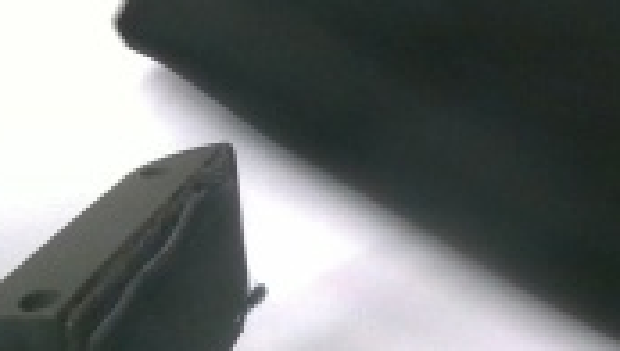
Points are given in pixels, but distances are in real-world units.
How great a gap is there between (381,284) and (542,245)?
0.028m

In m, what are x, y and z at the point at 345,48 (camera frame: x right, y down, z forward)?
(0.007, -0.023, 0.139)

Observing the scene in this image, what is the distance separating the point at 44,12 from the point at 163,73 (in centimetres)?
3.1

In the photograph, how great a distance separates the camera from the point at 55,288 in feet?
0.240

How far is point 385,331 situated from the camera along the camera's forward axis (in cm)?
12.5

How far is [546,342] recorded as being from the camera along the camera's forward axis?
0.122m

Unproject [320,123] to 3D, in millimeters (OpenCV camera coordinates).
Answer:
(2, -8, 128)

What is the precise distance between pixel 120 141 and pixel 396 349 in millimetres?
61

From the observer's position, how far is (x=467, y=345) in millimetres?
123

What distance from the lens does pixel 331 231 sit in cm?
13.4

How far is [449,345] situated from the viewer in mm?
123

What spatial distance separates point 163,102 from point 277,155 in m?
0.026

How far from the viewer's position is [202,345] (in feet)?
0.297

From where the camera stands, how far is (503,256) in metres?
0.126

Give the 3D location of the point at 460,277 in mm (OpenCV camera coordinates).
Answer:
(25, 17, 128)

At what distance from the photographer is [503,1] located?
0.482ft

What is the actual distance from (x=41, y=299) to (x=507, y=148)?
0.078m
